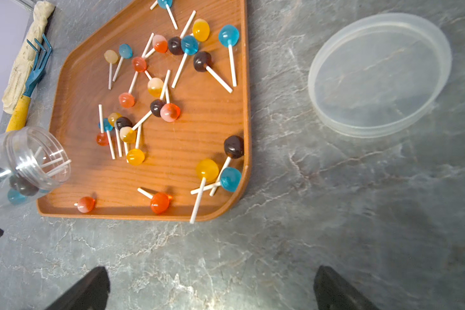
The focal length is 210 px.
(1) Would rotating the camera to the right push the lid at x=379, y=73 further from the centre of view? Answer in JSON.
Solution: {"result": "no"}
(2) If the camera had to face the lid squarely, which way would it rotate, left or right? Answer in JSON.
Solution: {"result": "right"}
